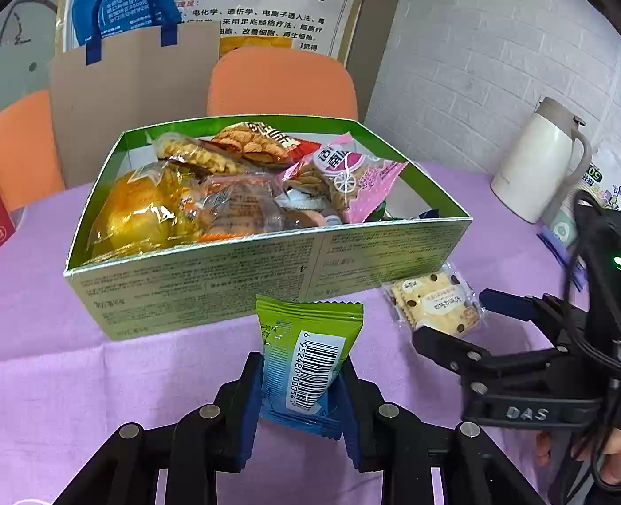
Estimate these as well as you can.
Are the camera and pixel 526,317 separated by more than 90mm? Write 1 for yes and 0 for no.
1
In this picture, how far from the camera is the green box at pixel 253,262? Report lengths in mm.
Somewhere near 139mm.
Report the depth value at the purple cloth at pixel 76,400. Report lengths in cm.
Looks like 10.2cm.
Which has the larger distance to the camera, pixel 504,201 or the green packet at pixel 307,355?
Pixel 504,201.
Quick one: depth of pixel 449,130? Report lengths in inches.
Around 25.9in.
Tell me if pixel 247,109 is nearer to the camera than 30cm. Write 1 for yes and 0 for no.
0
